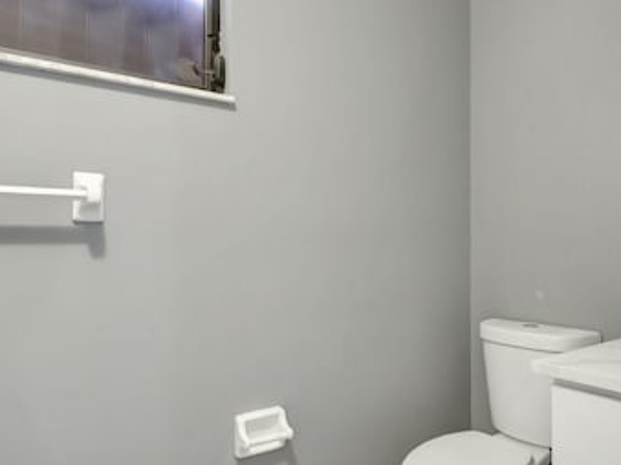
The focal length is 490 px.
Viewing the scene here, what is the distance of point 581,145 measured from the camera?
1.65 metres

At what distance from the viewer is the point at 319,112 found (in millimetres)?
1685

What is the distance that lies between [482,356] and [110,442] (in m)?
1.41

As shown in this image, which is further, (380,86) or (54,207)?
(380,86)

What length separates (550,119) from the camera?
175cm

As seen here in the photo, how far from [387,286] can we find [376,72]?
0.79m

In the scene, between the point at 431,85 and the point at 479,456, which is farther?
the point at 431,85

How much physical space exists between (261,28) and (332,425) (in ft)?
4.31

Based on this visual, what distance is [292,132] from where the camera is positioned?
5.35 ft

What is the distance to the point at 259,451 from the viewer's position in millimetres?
1455

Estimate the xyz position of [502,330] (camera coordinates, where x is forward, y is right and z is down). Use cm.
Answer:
(167, 70, 35)

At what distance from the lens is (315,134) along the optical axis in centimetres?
167

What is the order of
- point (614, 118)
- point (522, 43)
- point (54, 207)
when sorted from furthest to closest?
point (522, 43) > point (614, 118) > point (54, 207)

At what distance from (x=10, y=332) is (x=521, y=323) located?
1.61m

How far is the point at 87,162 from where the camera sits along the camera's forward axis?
4.40 feet

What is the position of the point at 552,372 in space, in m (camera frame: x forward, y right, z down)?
(1.17, 0.62, 0.36)

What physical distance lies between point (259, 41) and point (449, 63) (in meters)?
0.86

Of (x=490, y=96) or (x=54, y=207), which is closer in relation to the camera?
(x=54, y=207)

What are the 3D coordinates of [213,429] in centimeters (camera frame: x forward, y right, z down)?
(145, -27, 58)

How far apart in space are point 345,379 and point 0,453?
957 mm

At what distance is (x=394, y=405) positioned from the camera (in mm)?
1788

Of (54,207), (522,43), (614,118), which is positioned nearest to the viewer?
(54,207)

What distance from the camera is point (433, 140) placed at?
1950mm
